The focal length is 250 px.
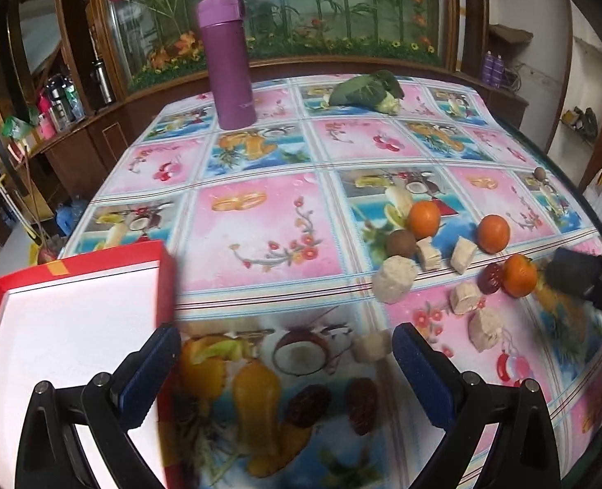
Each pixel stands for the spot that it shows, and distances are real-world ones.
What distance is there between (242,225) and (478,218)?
9.14 inches

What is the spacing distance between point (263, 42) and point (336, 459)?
4.625ft

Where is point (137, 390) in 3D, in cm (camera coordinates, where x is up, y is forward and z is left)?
(-4.9, 6.1, 5.4)

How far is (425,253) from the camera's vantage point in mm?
166

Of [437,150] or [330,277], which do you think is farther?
[437,150]

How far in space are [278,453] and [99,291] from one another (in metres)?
0.18

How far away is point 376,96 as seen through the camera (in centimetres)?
36.3

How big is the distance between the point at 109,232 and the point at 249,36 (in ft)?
4.04

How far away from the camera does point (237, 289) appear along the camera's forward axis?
17.4 centimetres

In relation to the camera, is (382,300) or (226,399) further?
(382,300)

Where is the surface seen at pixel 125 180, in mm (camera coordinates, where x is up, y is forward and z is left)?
(88, 275, 236)

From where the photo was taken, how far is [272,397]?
0.12m

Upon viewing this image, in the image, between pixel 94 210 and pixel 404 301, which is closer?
pixel 404 301

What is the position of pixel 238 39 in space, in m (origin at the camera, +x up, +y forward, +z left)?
(0.286, 0.258, 0.082)

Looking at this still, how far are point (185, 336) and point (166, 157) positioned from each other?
278mm

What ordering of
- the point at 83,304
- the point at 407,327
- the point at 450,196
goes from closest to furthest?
the point at 407,327 → the point at 83,304 → the point at 450,196

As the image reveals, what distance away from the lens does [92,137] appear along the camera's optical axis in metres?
0.90

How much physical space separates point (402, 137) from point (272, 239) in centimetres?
25.6

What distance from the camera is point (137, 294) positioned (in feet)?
0.54

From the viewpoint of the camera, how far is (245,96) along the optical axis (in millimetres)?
328

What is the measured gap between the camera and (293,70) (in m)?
0.99

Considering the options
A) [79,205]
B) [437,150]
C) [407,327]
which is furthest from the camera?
[79,205]

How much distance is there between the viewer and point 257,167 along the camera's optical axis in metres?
0.27
